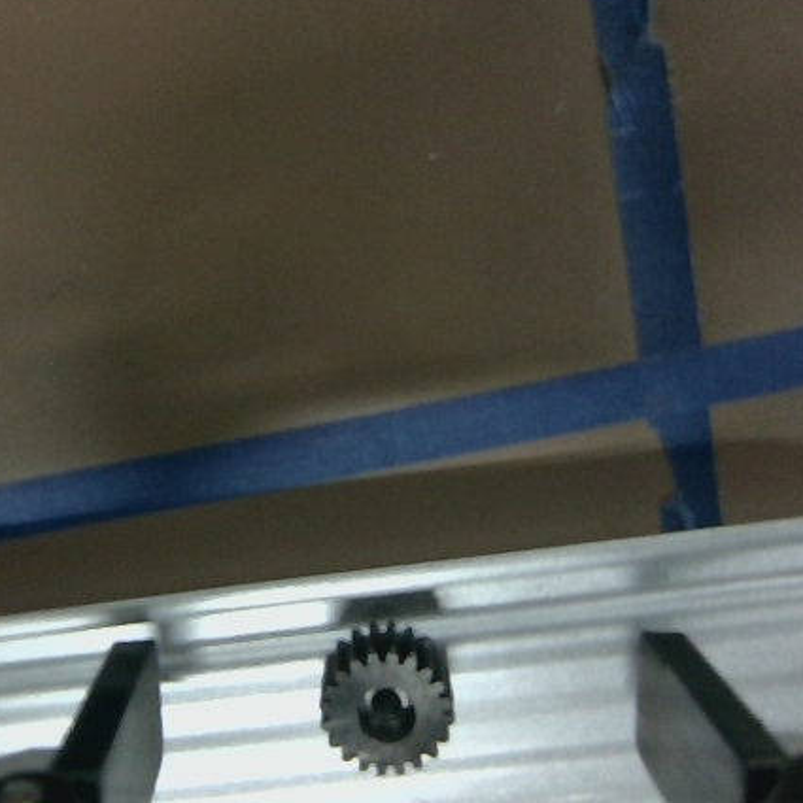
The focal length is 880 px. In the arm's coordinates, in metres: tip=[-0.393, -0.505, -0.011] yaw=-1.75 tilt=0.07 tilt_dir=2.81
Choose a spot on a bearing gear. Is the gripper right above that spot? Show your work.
Bearing gear: at (386, 688)
Spot straight below the gripper: (393, 665)
Gap right in the picture ≈ -0.002 m
Gap up in the picture ≈ 0.006 m (measured parallel to the ground, though from here the point appears below the landing spot)
Picture right, in the arm's axes = (cos(yaw), sin(yaw)) = (cos(-1.75), sin(-1.75)) = (-0.178, -0.984)
Picture up, in the arm's axes = (-sin(yaw), cos(yaw)) = (0.984, -0.178)
Move = gap right × picture right + gap up × picture up = -0.002 × (-0.178, -0.984) + 0.006 × (0.984, -0.178) = (0.006, 0.001) m
Goal = tip + move = (-0.393, -0.505) + (0.006, 0.001) = (-0.387, -0.504) m
Length of the move = √(0.006² + 0.001²) = 0.006 m
Lined up (within 0.02 m)? 0.006 < 0.02, so yes
